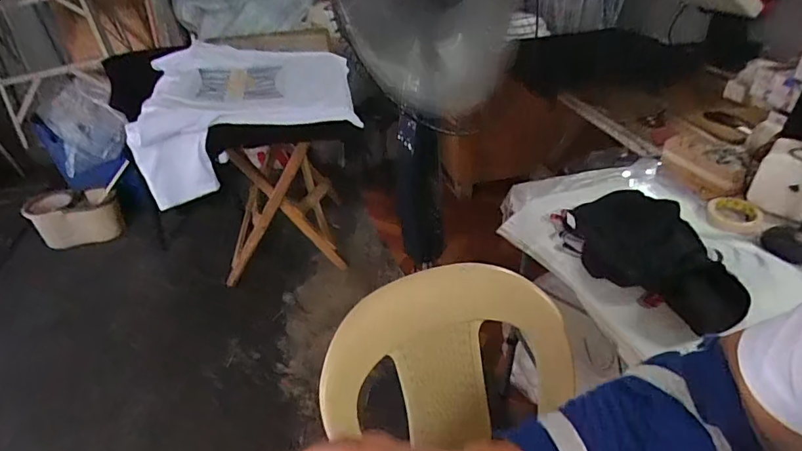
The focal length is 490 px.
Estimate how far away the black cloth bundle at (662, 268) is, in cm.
89.7
